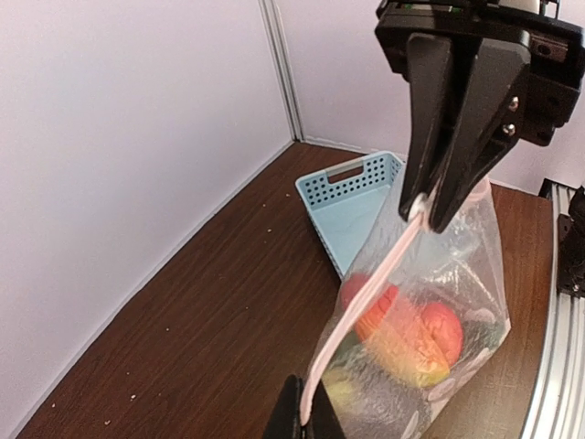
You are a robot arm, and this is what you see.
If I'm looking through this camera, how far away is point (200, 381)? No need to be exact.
41 cm
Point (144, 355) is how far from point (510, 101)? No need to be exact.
58 cm
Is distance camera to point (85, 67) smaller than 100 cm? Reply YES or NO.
YES
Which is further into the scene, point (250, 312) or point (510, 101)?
Point (250, 312)
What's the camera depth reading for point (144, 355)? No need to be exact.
46 cm
